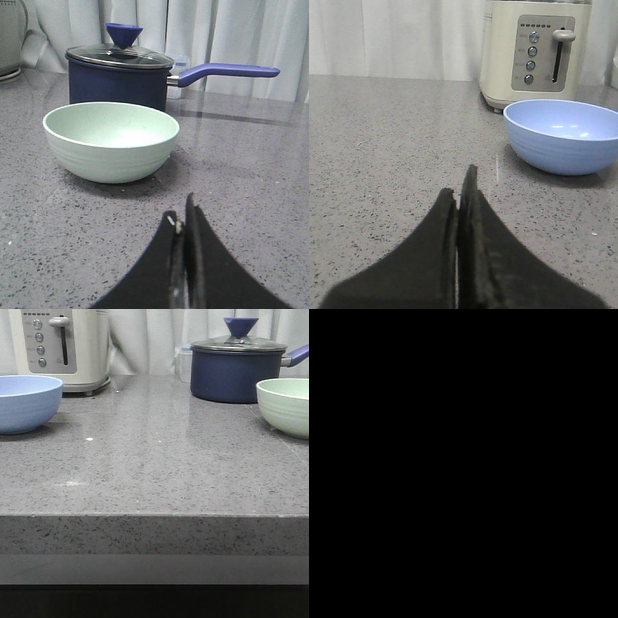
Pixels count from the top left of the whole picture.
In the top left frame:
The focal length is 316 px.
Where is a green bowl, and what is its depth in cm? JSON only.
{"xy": [111, 140], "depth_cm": 38.3}
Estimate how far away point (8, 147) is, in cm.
36.9
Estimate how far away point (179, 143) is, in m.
0.439
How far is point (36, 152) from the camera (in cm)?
36.5
